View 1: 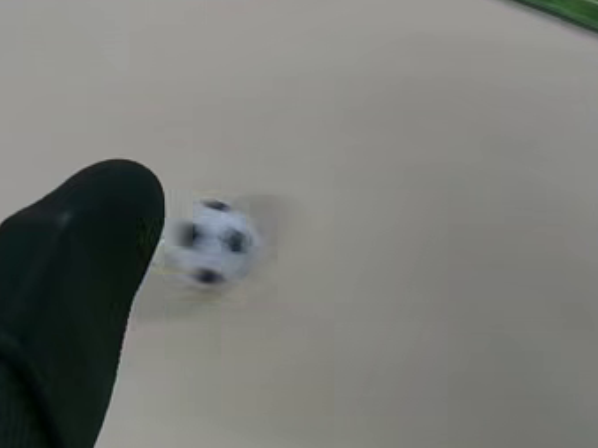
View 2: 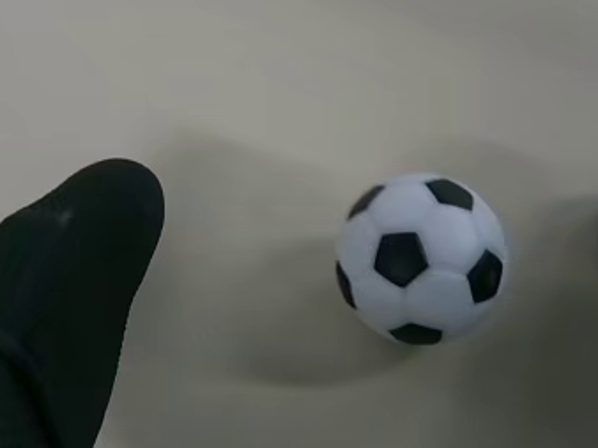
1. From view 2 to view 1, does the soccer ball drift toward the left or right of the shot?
left
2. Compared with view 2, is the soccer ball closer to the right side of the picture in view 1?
no
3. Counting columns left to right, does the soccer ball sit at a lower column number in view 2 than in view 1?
no
